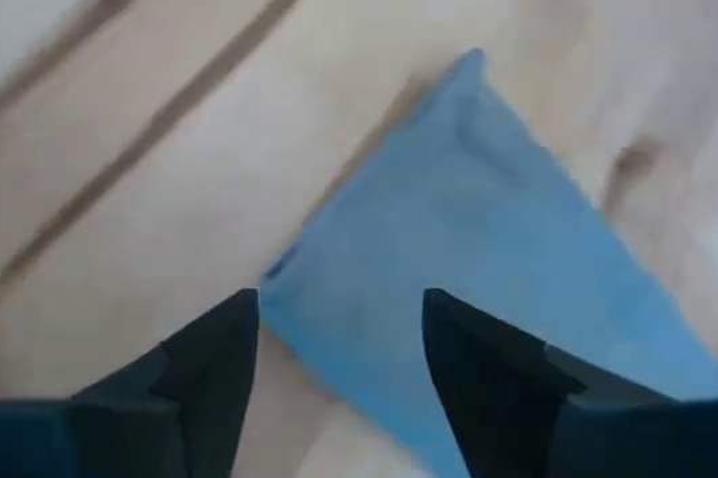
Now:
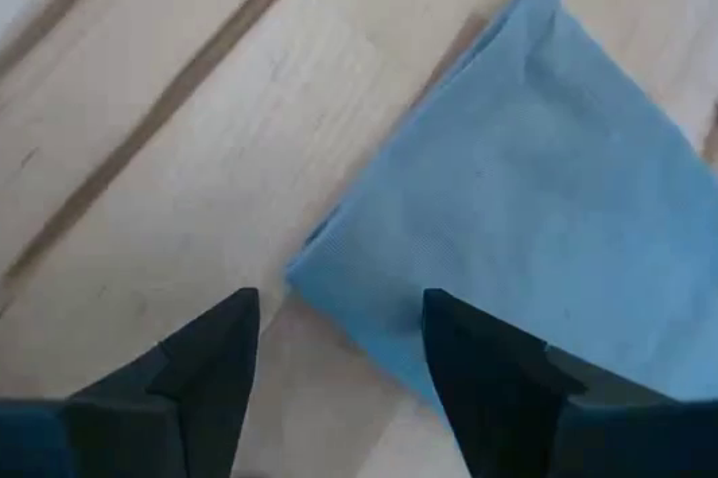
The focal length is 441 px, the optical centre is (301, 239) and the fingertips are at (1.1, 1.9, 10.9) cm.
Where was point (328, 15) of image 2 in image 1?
[286, 78]
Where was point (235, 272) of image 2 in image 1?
[205, 293]
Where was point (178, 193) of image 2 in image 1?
[157, 218]
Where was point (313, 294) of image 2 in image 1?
[276, 320]
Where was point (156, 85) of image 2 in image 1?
[141, 120]
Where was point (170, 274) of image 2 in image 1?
[149, 290]
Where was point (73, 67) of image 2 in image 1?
[73, 97]
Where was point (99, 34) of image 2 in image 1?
[100, 69]
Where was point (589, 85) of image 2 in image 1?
[509, 148]
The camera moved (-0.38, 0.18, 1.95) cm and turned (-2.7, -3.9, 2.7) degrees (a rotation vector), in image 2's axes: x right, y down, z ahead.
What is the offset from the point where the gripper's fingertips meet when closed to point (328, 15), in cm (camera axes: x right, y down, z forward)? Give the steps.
Same point in image 1: (286, 78)
Lens distortion: small
Corrected for the turn = (286, 78) rotated by (2.7, 3.9, -2.7) degrees = (308, 54)
Shift in y = 54 − 15 = 39 px
Pixels from centre = 54 − 239 = -185 px
Depth = (focal length × move down − pixels from centre × move ahead) / shift = (441 × 0.18 − (-185) × 1.95) / 39 = (79.38 − (-360.75)) / 39 = 440.13 / 39 = 11.3 cm
Right of the camera = (x − centre x) × depth / focal length = (328 − 301) × 11.3 / 441 = 0.7 cm
Down from the camera = (y − centre y) × depth / focal length = (15 − 239) × 11.3 / 441 = -5.7 cm
From the fingertips = (right, down, depth) − fingertips = (0.7, -5.7, 11.3) − (1.1, 1.9, 10.9) = (-0.4, -7.6, 0.4) cm
Between the fingers? no
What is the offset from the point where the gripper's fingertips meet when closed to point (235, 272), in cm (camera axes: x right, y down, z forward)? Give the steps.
Same point in image 1: (205, 293)
Lens distortion: small
Corrected for the turn = (205, 293) rotated by (2.7, 3.9, -2.7) degrees = (239, 275)
Shift in x = 239 − 235 = 4 px, too small to triangulate
Depth by eye ≈ 10.2 cm
Right of the camera = (x − centre x) × depth / focal length = (235 − 301) × 10.2 / 441 = -1.5 cm
Down from the camera = (y − centre y) × depth / focal length = (272 − 239) × 10.2 / 441 = 0.8 cm
From the fingertips = (right, down, depth) − fingertips = (-1.5, 0.8, 10.2) − (1.1, 1.9, 10.9) = (-2.6, -1.1, -0.7) cm
Between the fingers? maybe
